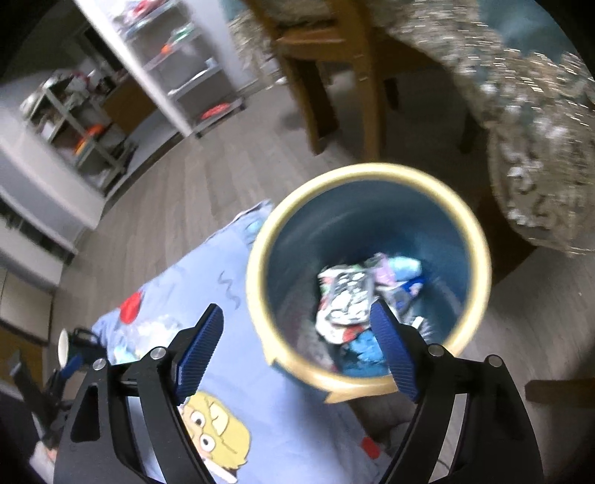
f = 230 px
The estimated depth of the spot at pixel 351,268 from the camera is 37.7 centimeters.
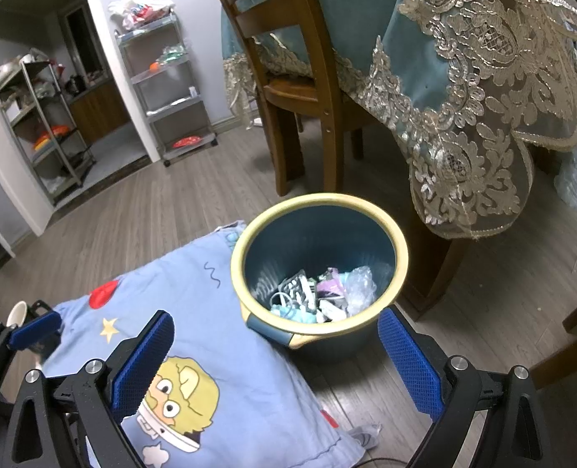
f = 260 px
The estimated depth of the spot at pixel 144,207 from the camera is 107.3 centimeters.
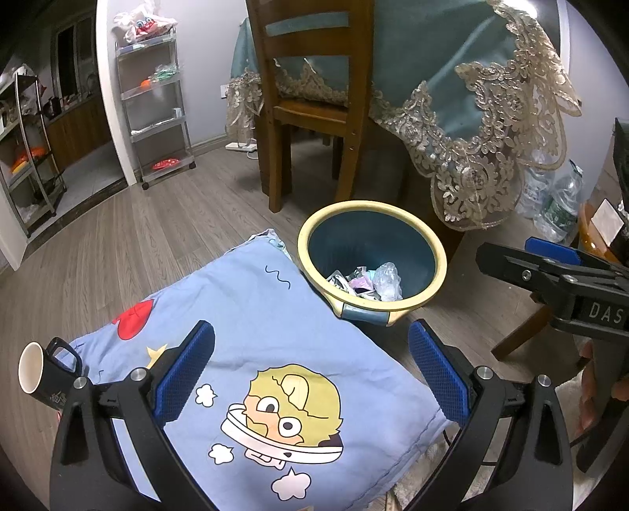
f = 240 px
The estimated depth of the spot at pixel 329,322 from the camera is 32.3 centimeters.
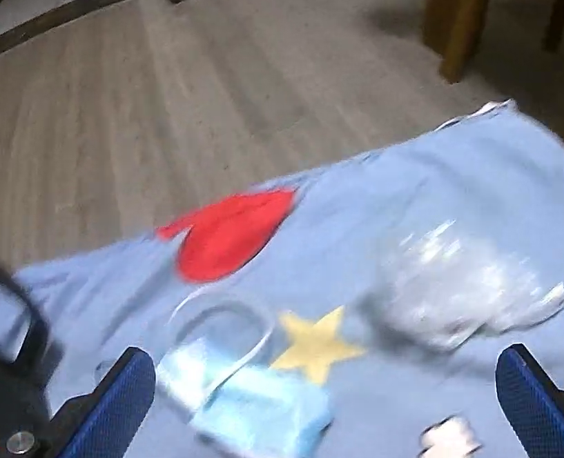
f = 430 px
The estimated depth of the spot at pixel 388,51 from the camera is 83.3 centimeters.
